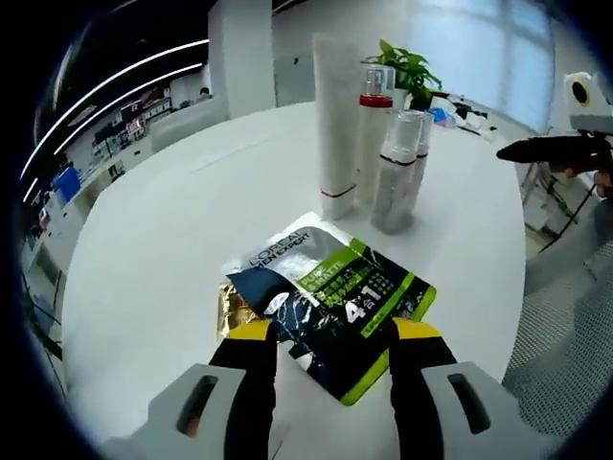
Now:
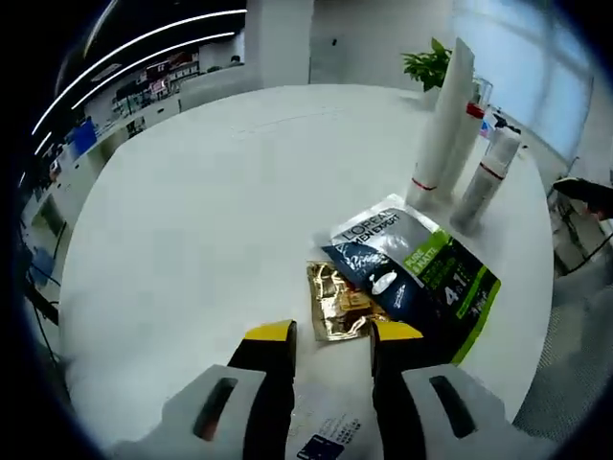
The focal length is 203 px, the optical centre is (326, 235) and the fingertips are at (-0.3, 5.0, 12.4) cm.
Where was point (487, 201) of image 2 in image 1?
[408, 193]
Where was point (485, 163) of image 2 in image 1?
[382, 152]
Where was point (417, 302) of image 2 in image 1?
[309, 321]
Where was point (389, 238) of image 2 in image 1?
[290, 258]
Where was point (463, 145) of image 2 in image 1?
[374, 140]
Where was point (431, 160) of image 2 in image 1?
[322, 164]
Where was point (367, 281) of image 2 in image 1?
[261, 302]
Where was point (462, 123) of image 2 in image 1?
[360, 117]
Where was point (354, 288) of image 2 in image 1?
[250, 310]
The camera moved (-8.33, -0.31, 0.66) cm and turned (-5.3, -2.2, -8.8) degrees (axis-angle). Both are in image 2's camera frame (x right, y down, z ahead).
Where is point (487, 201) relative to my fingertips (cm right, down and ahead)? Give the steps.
Same point in image 1: (408, 193)
Lens distortion: too large to triangulate
Depth ≈ 15.3 cm
Right of the camera ≈ 16.0 cm
Down from the camera ≈ -3.4 cm
From the fingertips = (right, down, depth) - fingertips = (16.0, -3.4, 15.3) - (-0.3, 5.0, 12.4) = (16.3, -8.4, 2.9) cm
Between the fingers? no
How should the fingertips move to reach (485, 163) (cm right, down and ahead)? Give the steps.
Same point in image 1: (382, 152)
Lens distortion: too large to triangulate
Depth ≈ 13.5 cm
Right of the camera ≈ 14.6 cm
Down from the camera ≈ -6.6 cm
From the fingertips = (right, down, depth) - fingertips = (14.6, -6.6, 13.5) - (-0.3, 5.0, 12.4) = (14.9, -11.6, 1.1) cm
Between the fingers? no
